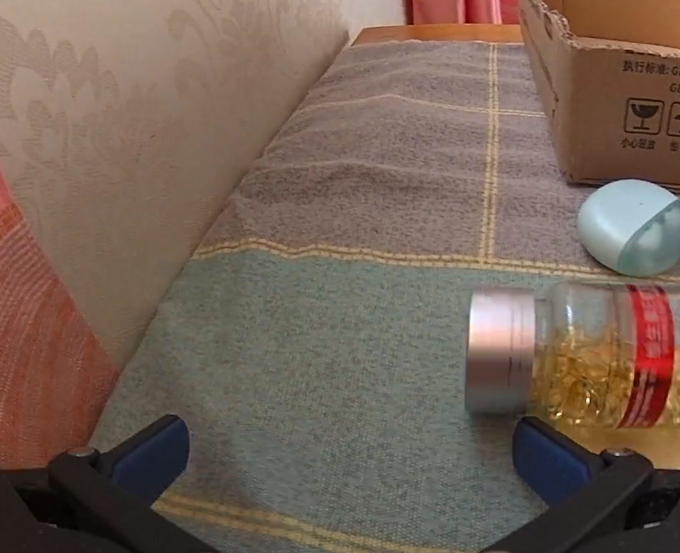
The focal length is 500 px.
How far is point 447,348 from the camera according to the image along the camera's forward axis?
182mm

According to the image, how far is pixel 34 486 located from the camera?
78 mm

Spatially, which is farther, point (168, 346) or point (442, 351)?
point (168, 346)

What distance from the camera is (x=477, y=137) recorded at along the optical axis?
283 mm

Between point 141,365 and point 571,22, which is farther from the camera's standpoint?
point 571,22

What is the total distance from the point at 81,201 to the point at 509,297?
159 millimetres

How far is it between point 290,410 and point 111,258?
9.9 centimetres

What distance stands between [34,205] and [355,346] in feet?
0.432

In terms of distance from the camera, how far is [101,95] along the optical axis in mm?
178

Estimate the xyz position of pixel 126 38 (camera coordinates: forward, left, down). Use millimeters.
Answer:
(187, 94, -106)

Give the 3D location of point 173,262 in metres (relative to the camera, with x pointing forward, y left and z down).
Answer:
(0.237, 0.082, -0.007)

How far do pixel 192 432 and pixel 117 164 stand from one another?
0.377ft

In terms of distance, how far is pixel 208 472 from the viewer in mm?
158

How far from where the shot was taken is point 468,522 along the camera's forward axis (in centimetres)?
13.2

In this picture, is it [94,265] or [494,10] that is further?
[494,10]

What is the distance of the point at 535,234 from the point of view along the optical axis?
8.67 inches

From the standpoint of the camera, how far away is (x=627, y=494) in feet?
0.233
